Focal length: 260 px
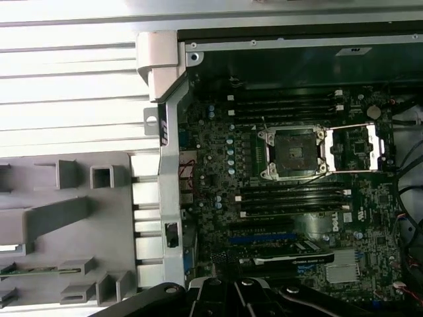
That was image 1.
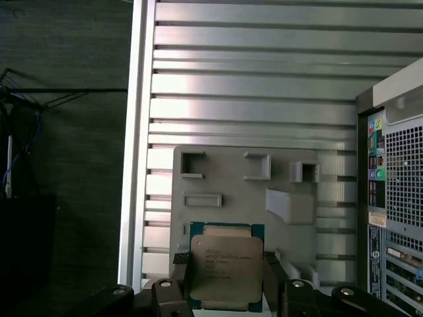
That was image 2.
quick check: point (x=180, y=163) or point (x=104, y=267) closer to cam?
Point (x=180, y=163)
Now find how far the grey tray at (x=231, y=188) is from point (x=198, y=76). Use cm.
Roughly 18.3 cm
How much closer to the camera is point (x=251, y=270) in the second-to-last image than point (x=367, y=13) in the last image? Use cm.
5.4 cm
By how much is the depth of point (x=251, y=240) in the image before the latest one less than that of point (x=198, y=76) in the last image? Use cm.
5.8 cm
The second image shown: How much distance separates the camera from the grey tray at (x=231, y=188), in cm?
Roughly 39.5 cm
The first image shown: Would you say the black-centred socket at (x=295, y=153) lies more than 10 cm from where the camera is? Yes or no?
Yes
